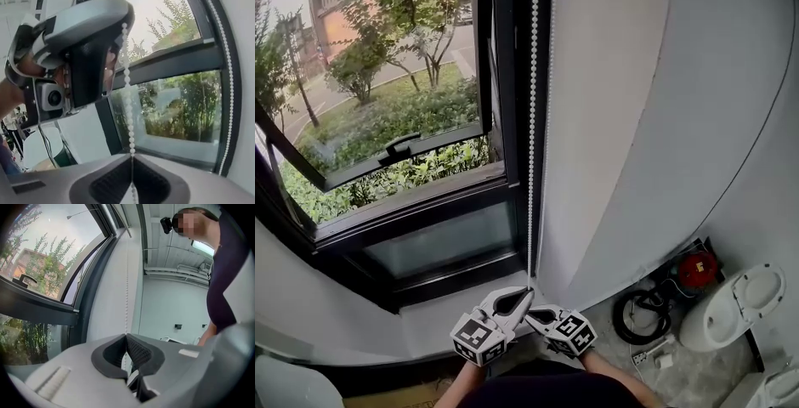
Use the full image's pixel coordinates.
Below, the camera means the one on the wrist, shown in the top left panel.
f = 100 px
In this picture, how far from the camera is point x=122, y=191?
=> ~6.5 centimetres
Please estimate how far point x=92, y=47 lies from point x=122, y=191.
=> ~15.0 centimetres
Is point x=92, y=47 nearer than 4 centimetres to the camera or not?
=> no
